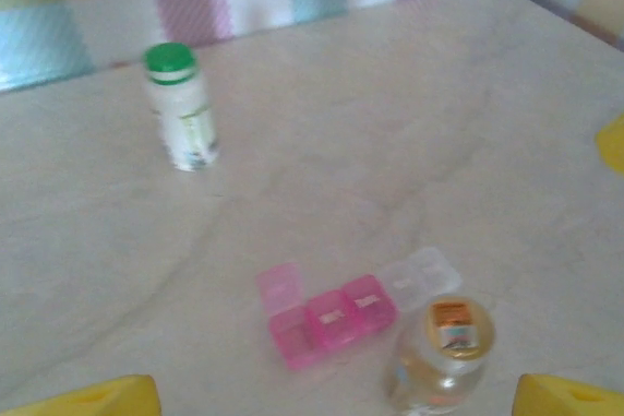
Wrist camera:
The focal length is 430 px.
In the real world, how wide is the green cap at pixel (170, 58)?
1.5 in
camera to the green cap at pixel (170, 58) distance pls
13.3 in
